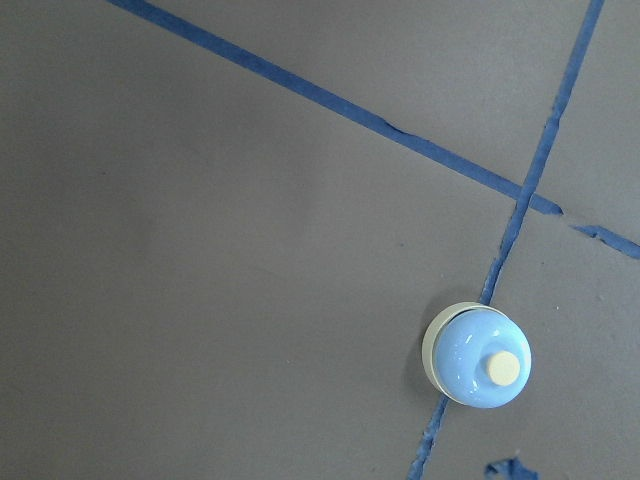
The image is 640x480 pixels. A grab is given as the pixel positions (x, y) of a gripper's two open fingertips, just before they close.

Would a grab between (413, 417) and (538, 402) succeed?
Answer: No

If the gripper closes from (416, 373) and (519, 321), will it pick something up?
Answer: Yes

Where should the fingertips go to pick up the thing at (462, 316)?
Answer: [[443, 412], [497, 294]]

